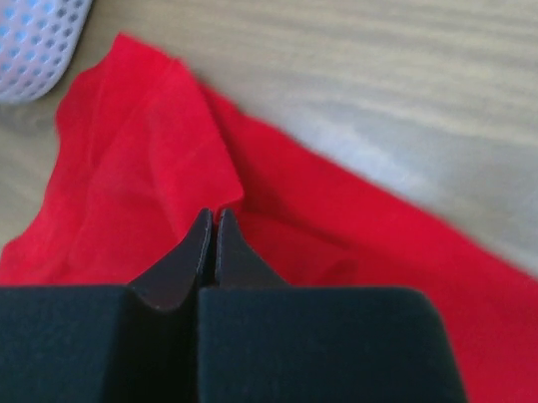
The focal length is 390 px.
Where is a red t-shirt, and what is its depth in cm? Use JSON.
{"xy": [136, 174], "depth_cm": 24.2}
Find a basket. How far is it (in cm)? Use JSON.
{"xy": [32, 34], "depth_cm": 25.7}
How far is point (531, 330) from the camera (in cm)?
15.3
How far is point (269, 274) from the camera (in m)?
0.087
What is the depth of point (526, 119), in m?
0.166
